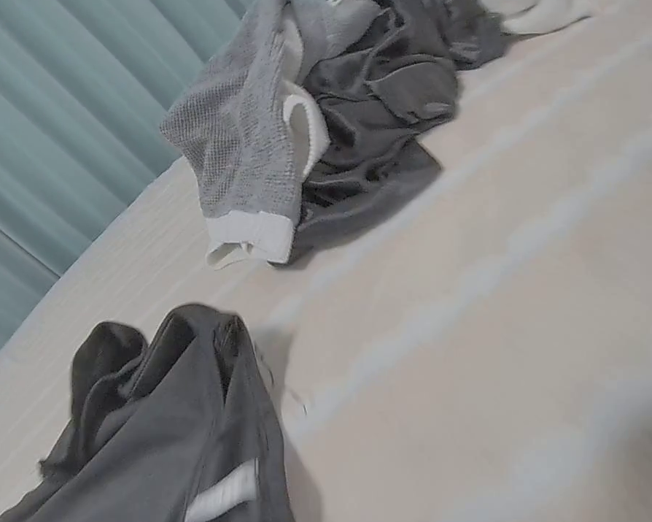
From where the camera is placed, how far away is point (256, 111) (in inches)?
10.29

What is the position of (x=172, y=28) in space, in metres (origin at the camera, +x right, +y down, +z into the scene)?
(-0.510, -0.837, 1.213)

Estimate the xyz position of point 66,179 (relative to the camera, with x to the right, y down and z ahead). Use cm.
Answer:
(-97.2, -35.8, 128.0)

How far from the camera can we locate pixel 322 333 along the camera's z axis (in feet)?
0.601

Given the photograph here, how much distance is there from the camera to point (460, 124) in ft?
0.882

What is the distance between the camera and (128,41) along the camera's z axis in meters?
1.179

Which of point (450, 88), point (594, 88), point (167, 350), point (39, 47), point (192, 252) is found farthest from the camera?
point (39, 47)

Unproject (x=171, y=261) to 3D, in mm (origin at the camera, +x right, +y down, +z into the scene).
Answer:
(-168, -4, 401)

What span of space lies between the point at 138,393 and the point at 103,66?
141.3 centimetres

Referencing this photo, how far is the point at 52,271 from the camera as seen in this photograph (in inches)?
54.33

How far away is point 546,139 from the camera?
0.203 meters

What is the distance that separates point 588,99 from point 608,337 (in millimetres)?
177

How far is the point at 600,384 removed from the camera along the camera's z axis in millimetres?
98

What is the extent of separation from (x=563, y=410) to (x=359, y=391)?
0.076m

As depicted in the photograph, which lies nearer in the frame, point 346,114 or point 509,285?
point 509,285

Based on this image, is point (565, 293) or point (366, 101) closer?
point (565, 293)

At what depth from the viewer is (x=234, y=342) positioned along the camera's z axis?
0.164 m

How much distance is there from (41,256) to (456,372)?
1.721 m

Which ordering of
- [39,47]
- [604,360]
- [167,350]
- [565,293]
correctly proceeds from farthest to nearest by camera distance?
1. [39,47]
2. [167,350]
3. [565,293]
4. [604,360]

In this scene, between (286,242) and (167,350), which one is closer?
(167,350)

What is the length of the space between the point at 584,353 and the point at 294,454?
0.114 metres

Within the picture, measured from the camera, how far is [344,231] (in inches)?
8.95

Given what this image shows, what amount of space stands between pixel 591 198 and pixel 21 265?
180.6 cm
